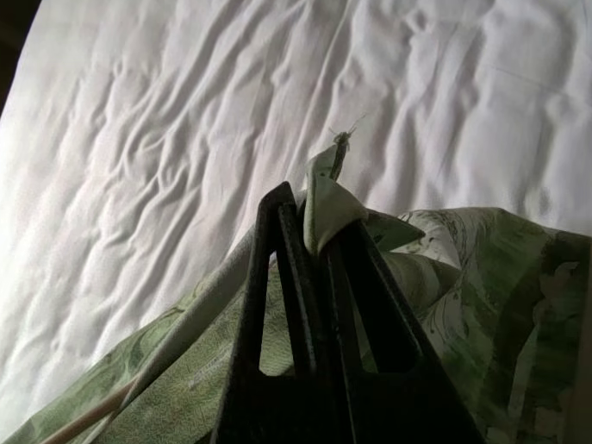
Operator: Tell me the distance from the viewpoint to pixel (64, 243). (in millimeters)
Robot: 636 millimeters
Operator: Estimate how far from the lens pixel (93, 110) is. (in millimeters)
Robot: 683 millimeters
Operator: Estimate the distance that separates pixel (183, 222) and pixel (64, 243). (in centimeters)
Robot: 18.8 centimeters
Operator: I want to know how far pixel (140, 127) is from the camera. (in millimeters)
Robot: 628 millimeters
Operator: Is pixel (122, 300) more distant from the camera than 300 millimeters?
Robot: yep
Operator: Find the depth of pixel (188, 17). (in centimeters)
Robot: 62.7 centimeters
